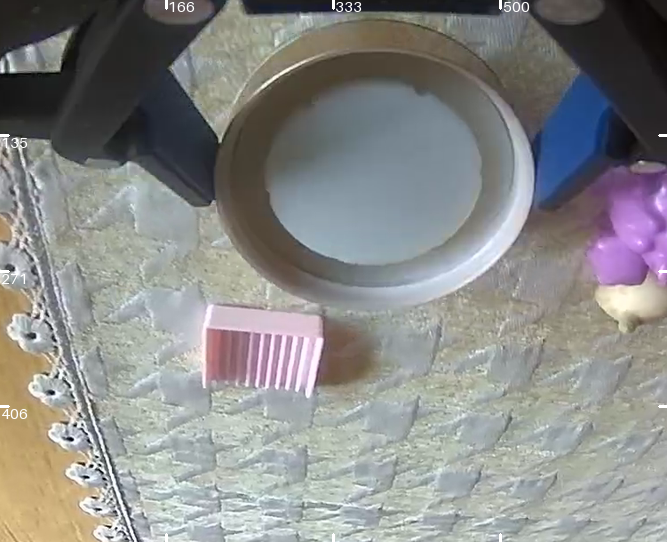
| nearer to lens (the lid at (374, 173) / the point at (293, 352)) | the lid at (374, 173) |
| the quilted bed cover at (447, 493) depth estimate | 32 centimetres |
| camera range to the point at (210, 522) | 34 centimetres |
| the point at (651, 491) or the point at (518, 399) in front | the point at (518, 399) |
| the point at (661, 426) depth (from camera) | 29 centimetres |
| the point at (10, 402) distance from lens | 27 centimetres |
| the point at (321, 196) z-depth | 14 centimetres |
